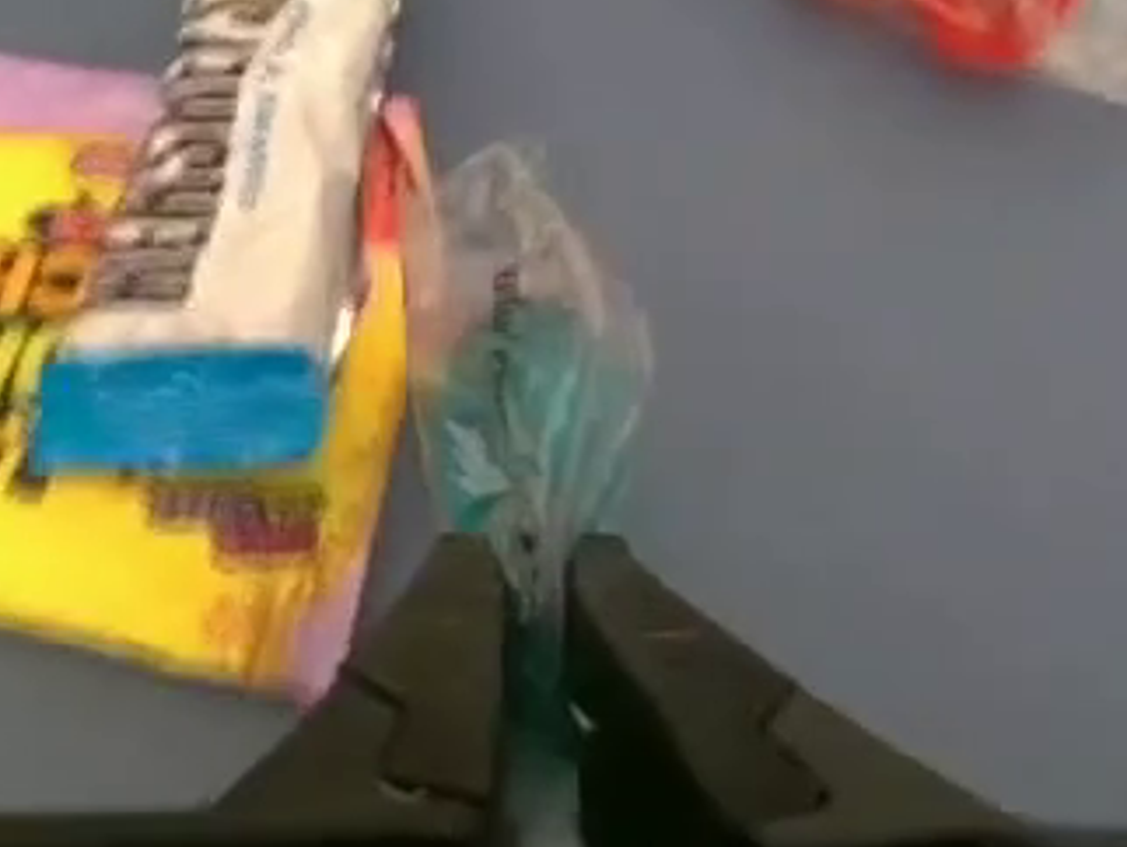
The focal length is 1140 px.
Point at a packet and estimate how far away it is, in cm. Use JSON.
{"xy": [197, 355], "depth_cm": 12.0}
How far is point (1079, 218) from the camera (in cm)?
13.7
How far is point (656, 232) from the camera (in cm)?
14.2
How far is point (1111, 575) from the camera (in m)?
0.117
